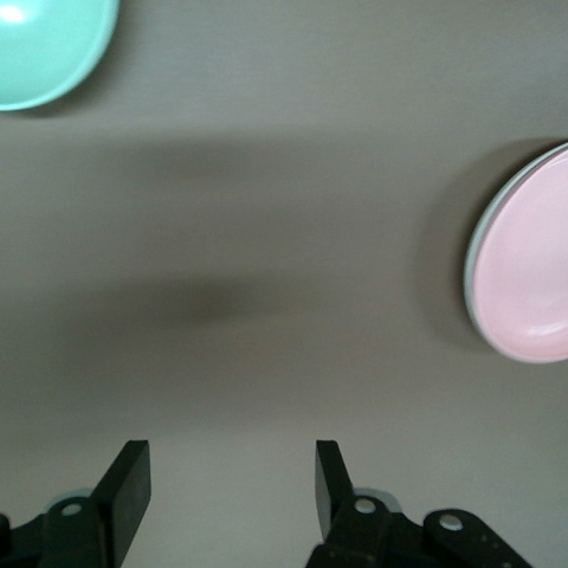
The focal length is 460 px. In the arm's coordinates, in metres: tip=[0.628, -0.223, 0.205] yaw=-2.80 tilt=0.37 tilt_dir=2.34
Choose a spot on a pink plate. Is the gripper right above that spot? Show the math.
Pink plate: at (549, 272)
Spot straight below the gripper: (202, 258)
Gap right in the image ≈ 0.304 m
Gap up in the image ≈ -0.035 m
Image right, in the arm's axes = (cos(yaw), sin(yaw)) = (cos(-2.80), sin(-2.80)) = (-0.942, -0.335)
Image up, in the arm's axes = (-sin(yaw), cos(yaw)) = (0.335, -0.942)
Move = gap right · image right + gap up · image up = 0.304 · (-0.942, -0.335) + (-0.035) · (0.335, -0.942) = (-0.298, -0.069) m
Target = tip + move = (0.628, -0.223) + (-0.298, -0.069) = (0.330, -0.292) m
Length of the move = √((-0.298)² + (-0.069)²) = 0.306 m
Lined up (within 0.02 m)? 0.306 ≥ 0.02, so no
